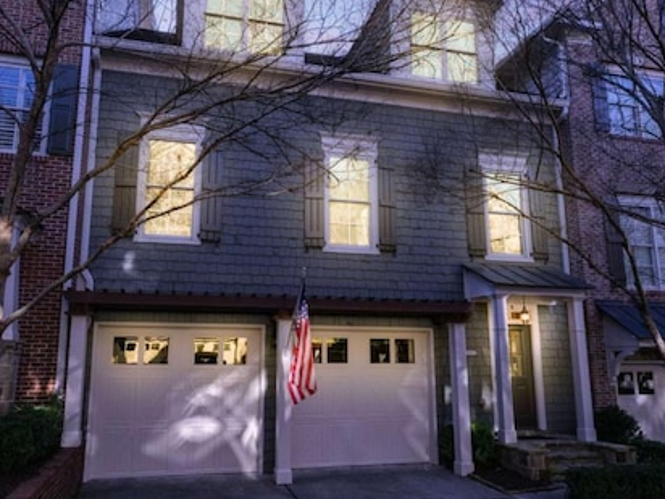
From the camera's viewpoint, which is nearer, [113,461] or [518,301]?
[113,461]

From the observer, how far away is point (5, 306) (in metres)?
7.58

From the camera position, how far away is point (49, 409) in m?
7.49

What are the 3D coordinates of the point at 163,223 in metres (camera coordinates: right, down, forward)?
(-2.75, -0.42, 9.04)

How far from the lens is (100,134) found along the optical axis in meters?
8.94

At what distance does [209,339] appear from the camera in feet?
29.5

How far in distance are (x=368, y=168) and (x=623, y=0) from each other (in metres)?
4.48

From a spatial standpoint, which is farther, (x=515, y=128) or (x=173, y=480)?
(x=515, y=128)

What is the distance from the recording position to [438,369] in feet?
32.5

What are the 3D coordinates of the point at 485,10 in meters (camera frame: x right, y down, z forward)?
(2.49, -3.94, 9.54)

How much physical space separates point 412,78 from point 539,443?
6.67 meters

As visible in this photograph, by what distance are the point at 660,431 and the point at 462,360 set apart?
461 cm

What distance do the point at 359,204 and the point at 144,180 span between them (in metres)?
3.73

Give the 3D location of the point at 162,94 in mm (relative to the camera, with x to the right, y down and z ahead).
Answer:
(-2856, -2594, 9319)

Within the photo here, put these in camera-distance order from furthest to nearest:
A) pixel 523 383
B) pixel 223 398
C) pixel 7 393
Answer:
pixel 523 383 → pixel 223 398 → pixel 7 393

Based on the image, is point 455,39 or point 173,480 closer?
point 173,480

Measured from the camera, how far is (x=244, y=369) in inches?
358

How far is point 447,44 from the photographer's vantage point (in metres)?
11.2

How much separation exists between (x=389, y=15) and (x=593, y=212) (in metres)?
5.79

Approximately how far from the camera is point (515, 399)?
34.1 ft

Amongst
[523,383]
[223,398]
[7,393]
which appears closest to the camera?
[7,393]

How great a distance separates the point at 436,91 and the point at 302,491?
7.27 meters

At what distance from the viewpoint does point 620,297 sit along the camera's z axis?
11177mm
